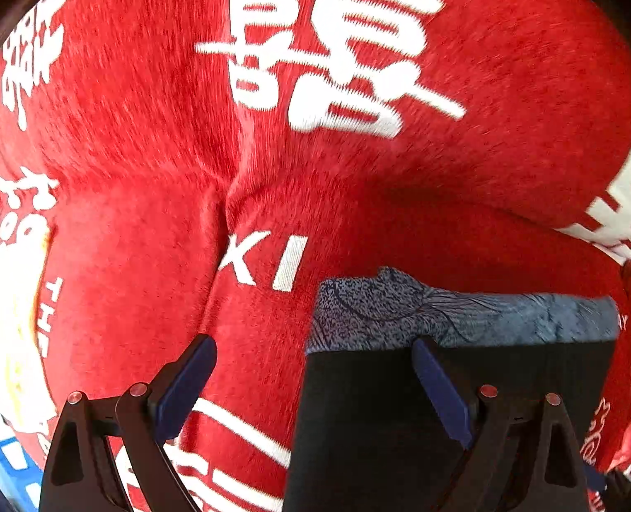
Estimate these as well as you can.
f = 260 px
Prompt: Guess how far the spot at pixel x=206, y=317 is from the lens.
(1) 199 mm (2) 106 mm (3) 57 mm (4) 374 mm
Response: 1

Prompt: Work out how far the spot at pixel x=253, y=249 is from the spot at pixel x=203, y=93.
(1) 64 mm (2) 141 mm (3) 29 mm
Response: 2

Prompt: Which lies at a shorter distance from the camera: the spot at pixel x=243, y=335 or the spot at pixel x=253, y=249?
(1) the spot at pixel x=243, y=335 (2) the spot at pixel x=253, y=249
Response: 1

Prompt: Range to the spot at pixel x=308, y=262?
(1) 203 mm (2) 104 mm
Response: 1

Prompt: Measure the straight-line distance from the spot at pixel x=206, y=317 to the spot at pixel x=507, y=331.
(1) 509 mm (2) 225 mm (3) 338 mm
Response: 2

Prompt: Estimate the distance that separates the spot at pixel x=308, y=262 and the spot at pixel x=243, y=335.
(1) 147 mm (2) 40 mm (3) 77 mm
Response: 3

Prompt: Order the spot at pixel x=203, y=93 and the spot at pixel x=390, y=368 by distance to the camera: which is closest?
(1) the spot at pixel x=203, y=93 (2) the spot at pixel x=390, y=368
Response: 2

